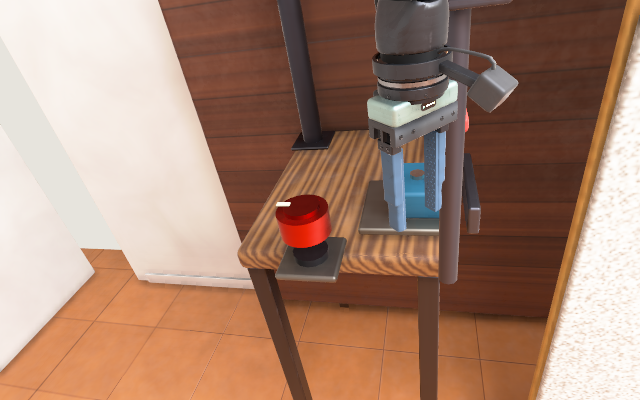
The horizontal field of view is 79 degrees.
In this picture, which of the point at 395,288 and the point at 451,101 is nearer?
the point at 451,101

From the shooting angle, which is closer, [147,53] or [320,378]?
[147,53]

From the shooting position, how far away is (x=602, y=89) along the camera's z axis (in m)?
0.95

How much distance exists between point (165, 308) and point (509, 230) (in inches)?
58.09

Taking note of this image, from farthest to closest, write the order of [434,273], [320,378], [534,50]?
[320,378], [534,50], [434,273]

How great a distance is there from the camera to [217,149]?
4.293ft

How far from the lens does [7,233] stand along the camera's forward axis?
1659 millimetres

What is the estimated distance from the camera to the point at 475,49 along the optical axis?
37.95 inches

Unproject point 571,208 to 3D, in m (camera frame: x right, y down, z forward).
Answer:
(0.738, 0.025, 1.148)

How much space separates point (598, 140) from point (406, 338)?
111.3 cm

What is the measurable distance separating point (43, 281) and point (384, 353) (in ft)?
5.17

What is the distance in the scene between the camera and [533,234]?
1.23m

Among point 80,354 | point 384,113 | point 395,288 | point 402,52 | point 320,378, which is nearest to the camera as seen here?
point 402,52

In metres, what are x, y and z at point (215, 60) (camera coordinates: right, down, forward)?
(-0.302, -0.403, 1.130)

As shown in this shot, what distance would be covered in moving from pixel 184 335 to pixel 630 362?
149.2 centimetres

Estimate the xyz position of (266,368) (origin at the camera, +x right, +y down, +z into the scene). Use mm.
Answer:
(-199, 626, 1454)

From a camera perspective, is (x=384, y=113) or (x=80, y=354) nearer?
(x=384, y=113)

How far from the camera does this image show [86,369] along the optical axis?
5.173ft

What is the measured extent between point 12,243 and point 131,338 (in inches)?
25.74

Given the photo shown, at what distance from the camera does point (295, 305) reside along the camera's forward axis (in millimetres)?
1687

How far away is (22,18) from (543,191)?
1.73 m

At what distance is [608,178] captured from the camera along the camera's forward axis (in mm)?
544

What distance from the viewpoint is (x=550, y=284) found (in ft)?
4.34
